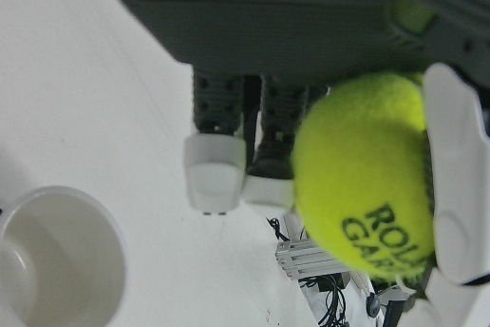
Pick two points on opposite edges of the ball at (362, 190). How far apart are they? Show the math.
Real size ≈ 4.8 cm
Opposite edges: (354, 79), (369, 274)
Apparent size = √((369 - 354)² + (274 - 79)²) = 196 px
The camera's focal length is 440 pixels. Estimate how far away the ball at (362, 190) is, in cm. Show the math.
Distance = focal length · real size / apparent size = 440 · 4.8 / 196 = 10.8 cm
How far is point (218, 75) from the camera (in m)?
0.113
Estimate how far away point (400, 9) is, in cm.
7.5
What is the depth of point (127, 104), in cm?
43.8
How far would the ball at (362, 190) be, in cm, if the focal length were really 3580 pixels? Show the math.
Distance = focal length · real size / apparent size = 3580 · 4.8 / 196 = 87.7 cm
